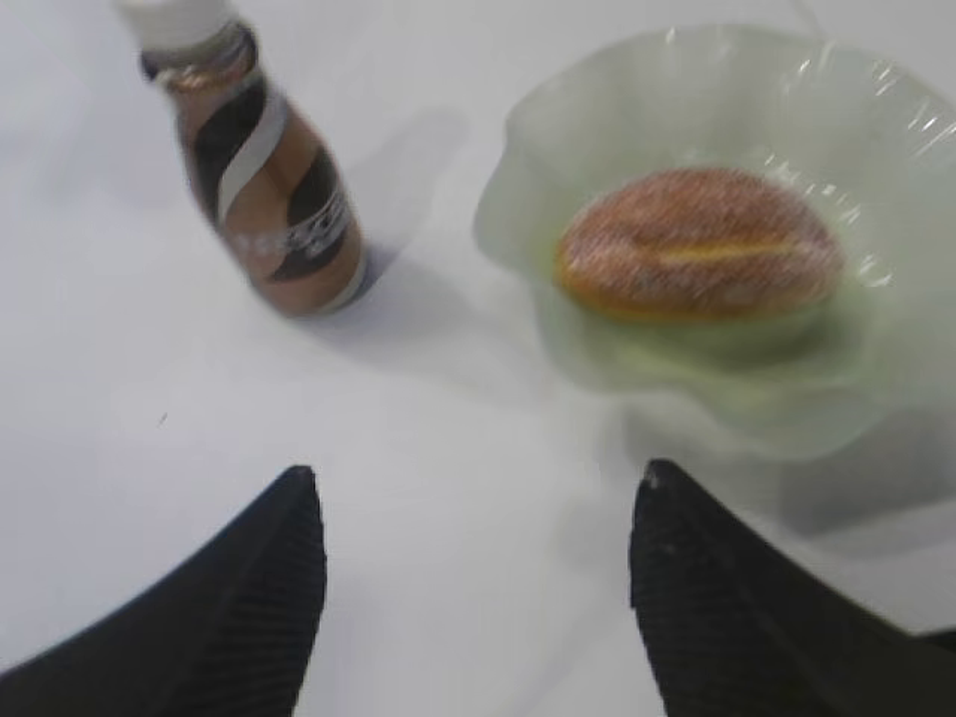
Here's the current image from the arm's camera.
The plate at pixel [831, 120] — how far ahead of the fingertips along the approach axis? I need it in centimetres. Something like 24.8 cm.
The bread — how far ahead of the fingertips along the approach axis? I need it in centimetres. Something like 16.6 cm.
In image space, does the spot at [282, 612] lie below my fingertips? Yes.
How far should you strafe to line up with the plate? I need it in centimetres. 17.1 cm to the right.
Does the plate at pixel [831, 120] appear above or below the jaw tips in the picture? In the picture, the plate at pixel [831, 120] is above the jaw tips.
